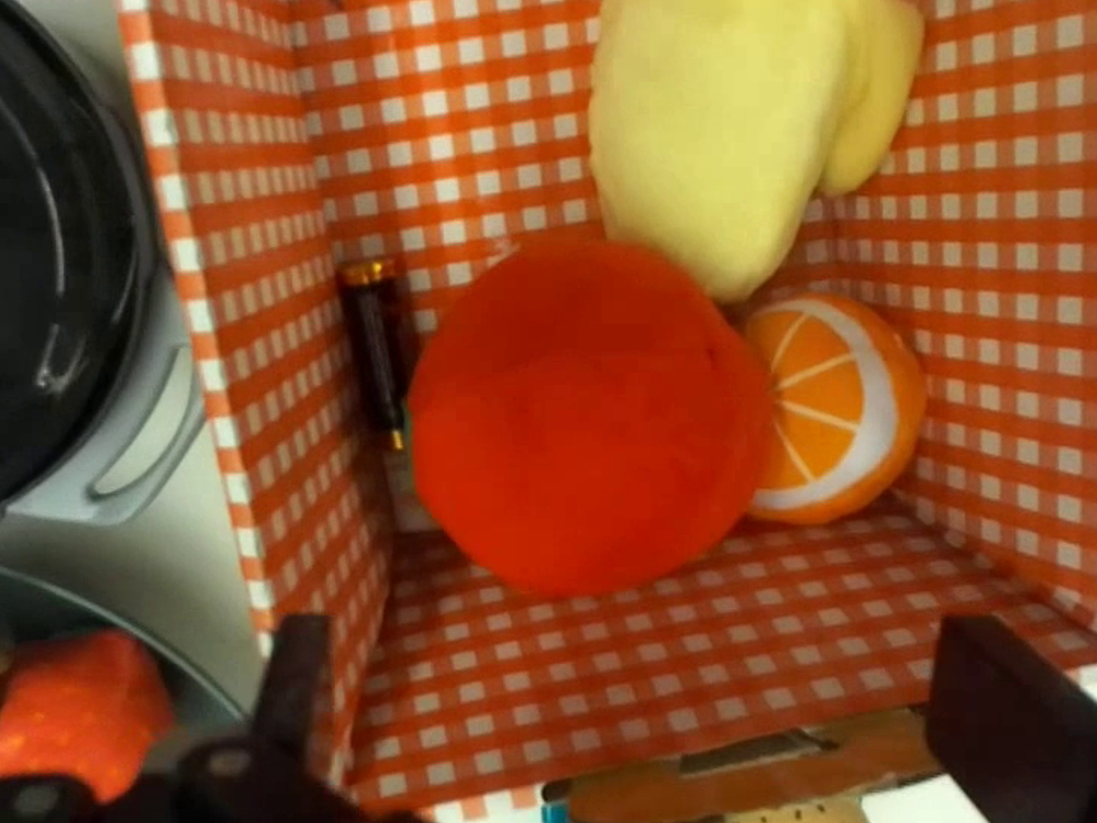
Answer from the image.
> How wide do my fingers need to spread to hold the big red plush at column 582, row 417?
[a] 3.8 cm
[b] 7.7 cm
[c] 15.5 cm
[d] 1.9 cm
[b] 7.7 cm
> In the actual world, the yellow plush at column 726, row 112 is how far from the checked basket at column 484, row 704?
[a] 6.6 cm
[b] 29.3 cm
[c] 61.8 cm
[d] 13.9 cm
[d] 13.9 cm
